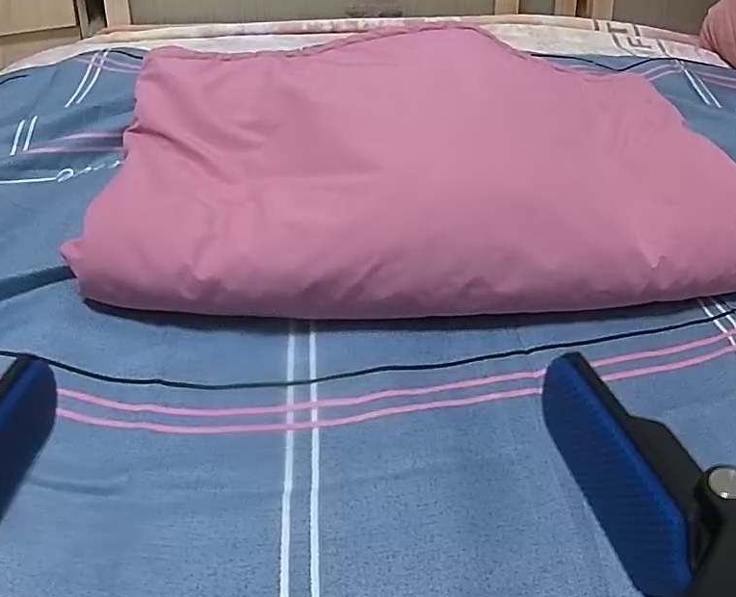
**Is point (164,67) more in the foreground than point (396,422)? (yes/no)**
No.

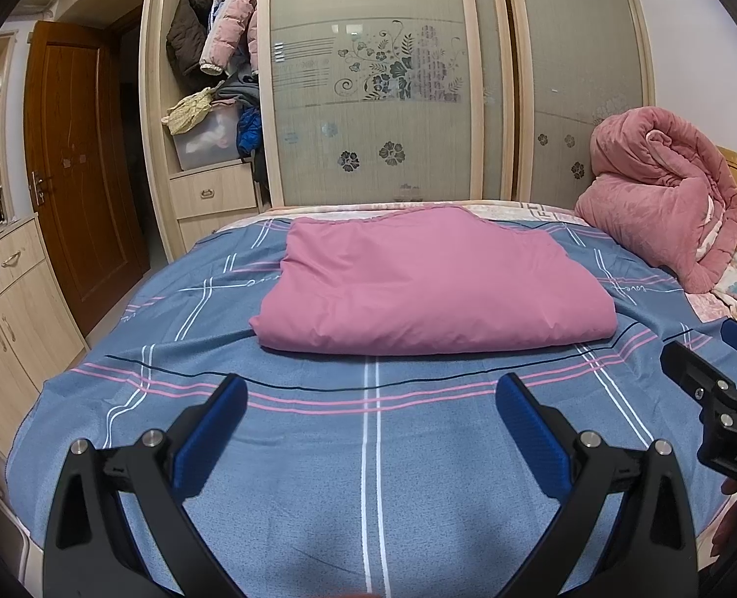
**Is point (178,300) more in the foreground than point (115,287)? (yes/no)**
Yes.

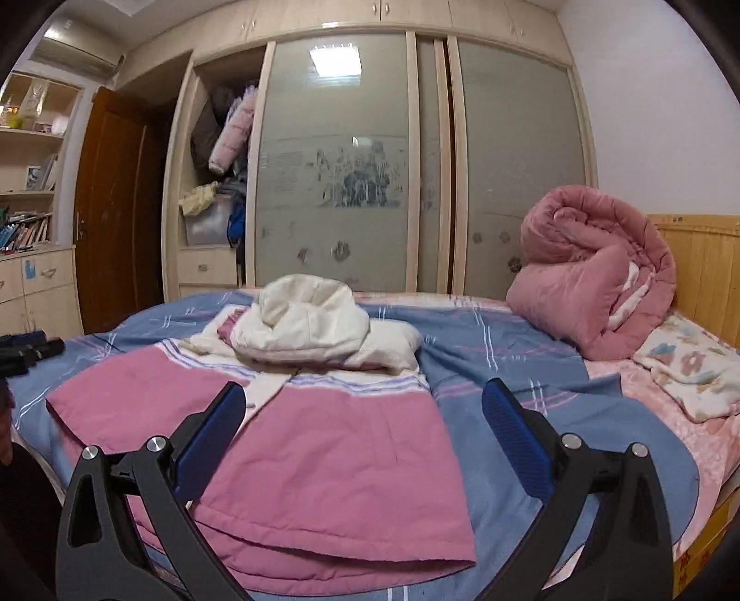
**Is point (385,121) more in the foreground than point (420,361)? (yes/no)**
No.

